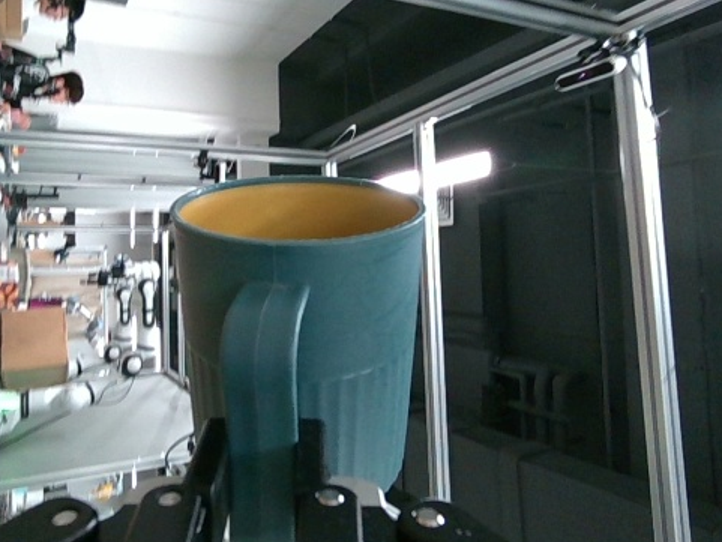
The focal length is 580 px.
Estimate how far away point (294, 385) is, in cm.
12.9
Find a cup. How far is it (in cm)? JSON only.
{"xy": [297, 269], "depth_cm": 13.9}
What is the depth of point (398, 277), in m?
0.149
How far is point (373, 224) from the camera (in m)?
0.198
